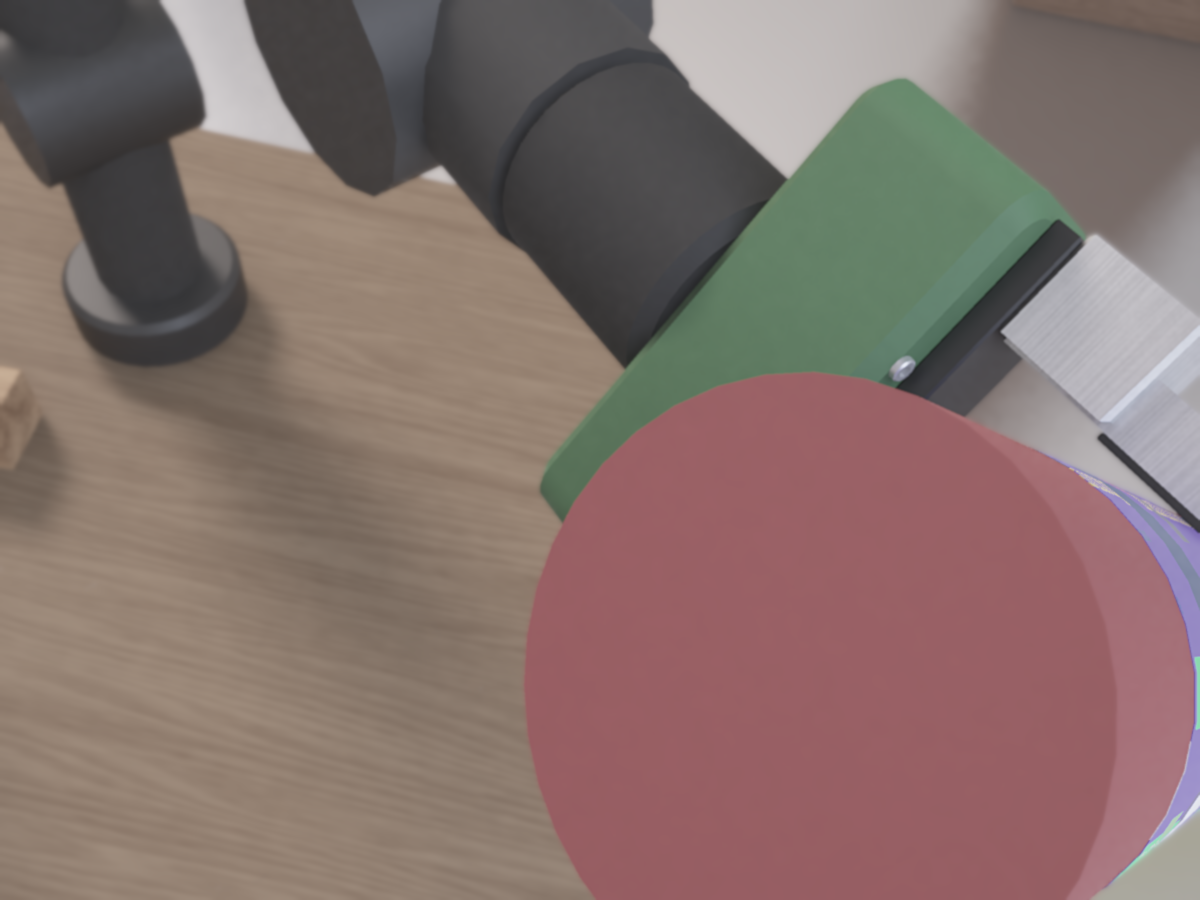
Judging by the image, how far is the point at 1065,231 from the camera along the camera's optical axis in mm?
206

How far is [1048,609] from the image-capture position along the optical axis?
101 mm

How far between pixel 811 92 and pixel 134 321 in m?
1.63

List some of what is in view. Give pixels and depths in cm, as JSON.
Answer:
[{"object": "bottle", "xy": [859, 658], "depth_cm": 10.9}]

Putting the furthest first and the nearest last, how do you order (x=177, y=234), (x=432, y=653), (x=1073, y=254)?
(x=177, y=234), (x=432, y=653), (x=1073, y=254)

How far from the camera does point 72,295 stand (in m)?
0.66

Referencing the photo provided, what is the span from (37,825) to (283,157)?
1.430 feet

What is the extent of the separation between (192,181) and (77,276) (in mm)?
126

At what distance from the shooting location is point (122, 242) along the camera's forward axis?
0.62m

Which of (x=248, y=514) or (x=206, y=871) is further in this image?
(x=248, y=514)

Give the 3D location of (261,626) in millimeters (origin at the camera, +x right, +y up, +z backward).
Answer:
(-165, -86, -590)

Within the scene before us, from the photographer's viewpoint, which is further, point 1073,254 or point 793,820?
point 1073,254

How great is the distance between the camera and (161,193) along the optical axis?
0.61m

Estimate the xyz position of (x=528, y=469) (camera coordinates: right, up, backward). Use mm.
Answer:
(-39, -11, -655)

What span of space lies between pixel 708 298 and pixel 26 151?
18.06 inches

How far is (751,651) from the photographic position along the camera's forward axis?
0.379ft

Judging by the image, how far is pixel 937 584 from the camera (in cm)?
10.6

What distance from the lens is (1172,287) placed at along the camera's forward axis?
1856 mm
